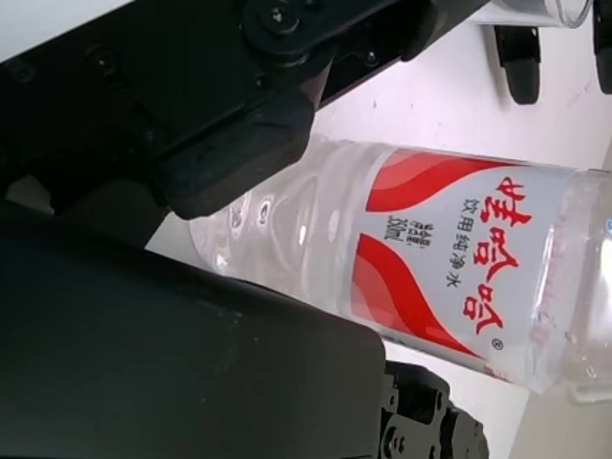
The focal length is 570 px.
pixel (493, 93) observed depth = 35.4 centimetres
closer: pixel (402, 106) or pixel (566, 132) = pixel (402, 106)
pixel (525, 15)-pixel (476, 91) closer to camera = pixel (525, 15)
